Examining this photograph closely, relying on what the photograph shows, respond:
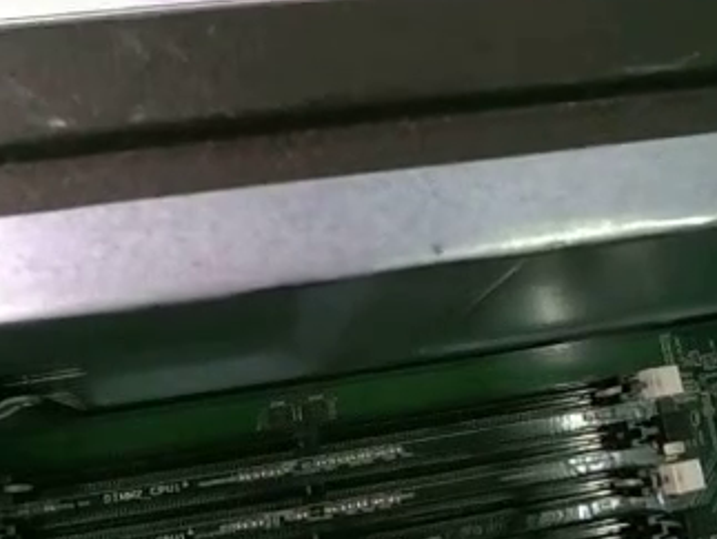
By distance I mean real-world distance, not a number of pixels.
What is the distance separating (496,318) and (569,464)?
5.4 centimetres

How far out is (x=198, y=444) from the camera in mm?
197

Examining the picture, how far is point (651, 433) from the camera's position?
196 millimetres

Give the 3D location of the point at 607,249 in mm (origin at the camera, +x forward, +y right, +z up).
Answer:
(61, 17, 1)

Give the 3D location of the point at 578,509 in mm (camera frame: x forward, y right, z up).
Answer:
(200, 50, -55)

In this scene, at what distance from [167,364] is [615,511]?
10.7cm

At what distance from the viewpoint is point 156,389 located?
0.194m

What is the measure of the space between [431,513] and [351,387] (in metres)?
0.033

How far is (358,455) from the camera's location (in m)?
0.199

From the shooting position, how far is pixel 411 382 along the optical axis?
8.05 inches

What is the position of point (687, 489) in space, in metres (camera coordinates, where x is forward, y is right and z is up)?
(0.188, 0.071, -0.047)

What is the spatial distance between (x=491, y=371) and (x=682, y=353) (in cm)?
4.9

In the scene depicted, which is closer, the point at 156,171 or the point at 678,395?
the point at 156,171

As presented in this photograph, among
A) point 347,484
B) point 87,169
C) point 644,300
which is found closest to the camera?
point 87,169

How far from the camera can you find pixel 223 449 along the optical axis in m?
0.197

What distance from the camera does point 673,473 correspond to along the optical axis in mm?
188

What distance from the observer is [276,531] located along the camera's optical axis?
194 millimetres

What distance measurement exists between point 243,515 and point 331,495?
0.020 m

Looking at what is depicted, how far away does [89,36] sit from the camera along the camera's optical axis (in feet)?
0.180

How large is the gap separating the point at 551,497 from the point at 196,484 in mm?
80

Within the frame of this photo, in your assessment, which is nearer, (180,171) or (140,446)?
(180,171)

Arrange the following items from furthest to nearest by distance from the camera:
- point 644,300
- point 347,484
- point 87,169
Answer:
1. point 347,484
2. point 644,300
3. point 87,169
